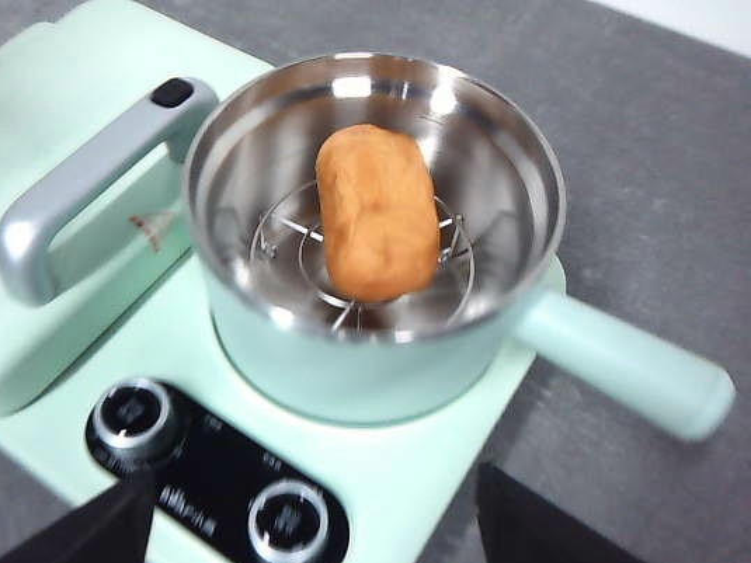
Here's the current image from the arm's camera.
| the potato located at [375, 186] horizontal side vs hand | Right. |
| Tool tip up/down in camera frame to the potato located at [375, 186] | Up. |
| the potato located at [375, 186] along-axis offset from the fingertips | 16.3 cm. |
